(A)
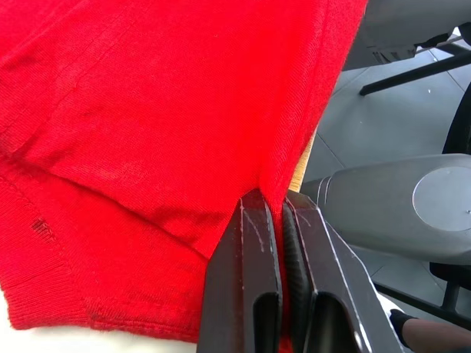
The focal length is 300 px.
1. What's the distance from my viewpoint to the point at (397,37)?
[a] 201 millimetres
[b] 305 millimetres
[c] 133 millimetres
b
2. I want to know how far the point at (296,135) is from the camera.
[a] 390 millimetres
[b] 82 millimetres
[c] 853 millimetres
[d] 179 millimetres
b
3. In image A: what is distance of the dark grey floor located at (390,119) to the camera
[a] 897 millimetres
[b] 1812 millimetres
a
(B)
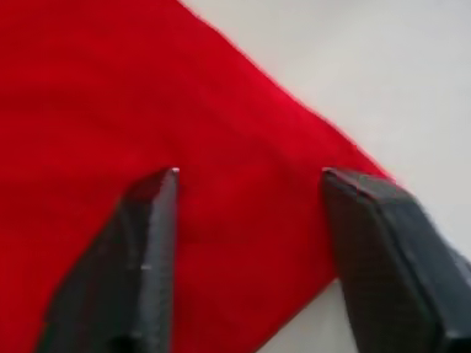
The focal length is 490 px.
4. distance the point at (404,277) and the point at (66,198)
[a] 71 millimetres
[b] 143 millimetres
a
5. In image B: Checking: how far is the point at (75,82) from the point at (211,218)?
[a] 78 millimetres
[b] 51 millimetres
b
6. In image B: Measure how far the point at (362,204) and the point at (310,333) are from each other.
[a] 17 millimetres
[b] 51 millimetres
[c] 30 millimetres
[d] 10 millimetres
c
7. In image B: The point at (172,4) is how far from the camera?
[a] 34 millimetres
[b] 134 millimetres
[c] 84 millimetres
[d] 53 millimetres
b
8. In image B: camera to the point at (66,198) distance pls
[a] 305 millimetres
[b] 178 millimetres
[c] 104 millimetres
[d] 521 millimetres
c
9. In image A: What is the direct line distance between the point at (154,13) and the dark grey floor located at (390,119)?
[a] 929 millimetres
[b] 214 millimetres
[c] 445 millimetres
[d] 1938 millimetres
a
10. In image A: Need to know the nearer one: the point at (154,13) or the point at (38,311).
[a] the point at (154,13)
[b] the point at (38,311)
b
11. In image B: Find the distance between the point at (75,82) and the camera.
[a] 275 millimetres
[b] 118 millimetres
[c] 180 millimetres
b
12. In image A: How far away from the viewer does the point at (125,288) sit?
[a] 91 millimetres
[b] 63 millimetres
a
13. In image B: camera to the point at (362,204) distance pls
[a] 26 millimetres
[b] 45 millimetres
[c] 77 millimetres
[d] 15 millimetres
c
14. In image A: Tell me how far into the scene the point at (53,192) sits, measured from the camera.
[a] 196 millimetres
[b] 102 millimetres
b
